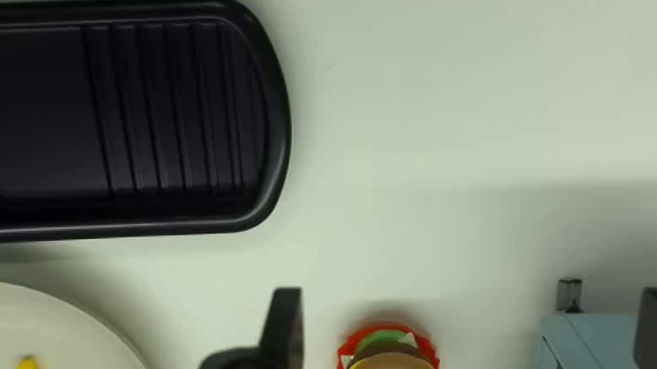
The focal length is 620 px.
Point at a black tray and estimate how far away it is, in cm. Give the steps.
Location: (87, 121)
Edges: (81, 1), (89, 236)
Size in the image = √((89 − 81)² + (236 − 1)²) = 235 px
True size ≈ 15.2 cm
Distance = focal length × true size / size in the image = 620 × 15.2 / 235 = 40.1 cm
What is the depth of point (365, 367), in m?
0.439
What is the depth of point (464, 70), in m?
0.412
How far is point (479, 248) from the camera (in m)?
0.459
